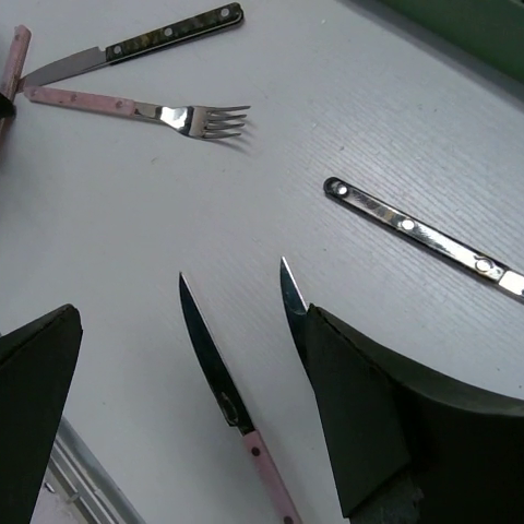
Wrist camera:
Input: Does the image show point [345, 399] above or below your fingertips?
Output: below
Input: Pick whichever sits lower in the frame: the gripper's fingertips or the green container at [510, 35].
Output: the gripper's fingertips
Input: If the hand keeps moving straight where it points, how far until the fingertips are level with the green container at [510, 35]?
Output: 0.156 m
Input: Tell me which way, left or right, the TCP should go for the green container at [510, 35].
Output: right
